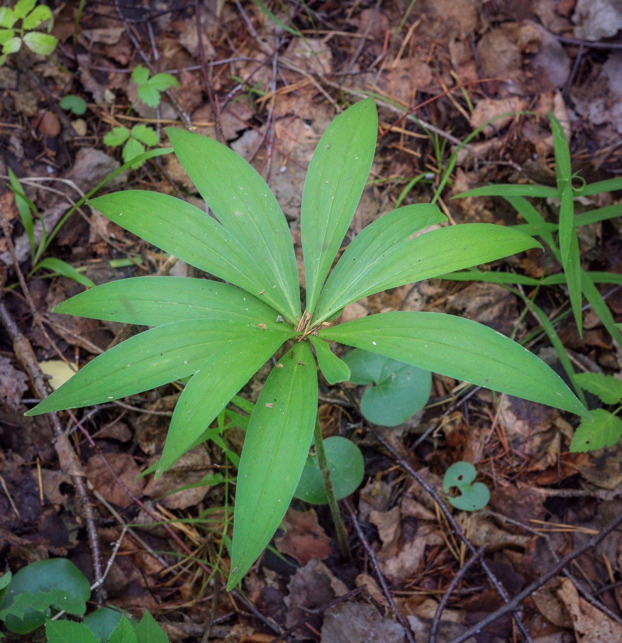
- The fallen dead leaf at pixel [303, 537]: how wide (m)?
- roughly 0.038m
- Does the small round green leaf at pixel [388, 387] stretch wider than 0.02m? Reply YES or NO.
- YES
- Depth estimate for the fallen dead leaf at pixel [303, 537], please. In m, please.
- roughly 0.393m
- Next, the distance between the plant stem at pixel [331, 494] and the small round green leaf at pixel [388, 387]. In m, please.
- roughly 0.084m
